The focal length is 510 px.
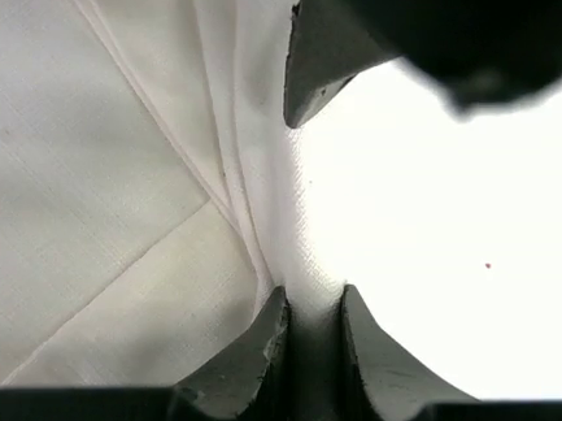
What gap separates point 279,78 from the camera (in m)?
0.15

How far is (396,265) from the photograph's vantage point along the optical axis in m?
0.17

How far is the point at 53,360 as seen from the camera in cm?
13.7

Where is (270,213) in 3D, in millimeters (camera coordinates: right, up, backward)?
(-3, -1, -141)

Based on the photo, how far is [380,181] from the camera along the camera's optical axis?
16.5 centimetres

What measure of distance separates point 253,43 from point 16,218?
80 mm

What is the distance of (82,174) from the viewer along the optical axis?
0.14 m

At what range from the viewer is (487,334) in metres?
0.17

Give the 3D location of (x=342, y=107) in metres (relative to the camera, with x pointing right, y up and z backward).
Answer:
(0.020, 0.033, -0.163)

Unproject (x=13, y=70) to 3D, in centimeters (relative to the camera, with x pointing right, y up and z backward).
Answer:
(-6.9, 3.6, -13.7)

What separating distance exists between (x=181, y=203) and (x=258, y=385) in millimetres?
82

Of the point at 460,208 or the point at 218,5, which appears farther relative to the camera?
the point at 460,208

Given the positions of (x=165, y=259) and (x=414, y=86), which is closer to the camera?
(x=165, y=259)

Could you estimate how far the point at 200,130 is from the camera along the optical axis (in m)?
0.15

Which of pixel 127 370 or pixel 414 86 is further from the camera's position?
pixel 414 86

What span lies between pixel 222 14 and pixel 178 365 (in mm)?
101

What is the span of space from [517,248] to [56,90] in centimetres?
15.6

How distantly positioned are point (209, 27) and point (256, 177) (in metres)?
0.05

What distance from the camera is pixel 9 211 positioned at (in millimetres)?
136

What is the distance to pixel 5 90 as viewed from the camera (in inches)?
5.38

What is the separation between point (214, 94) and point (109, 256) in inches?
2.13
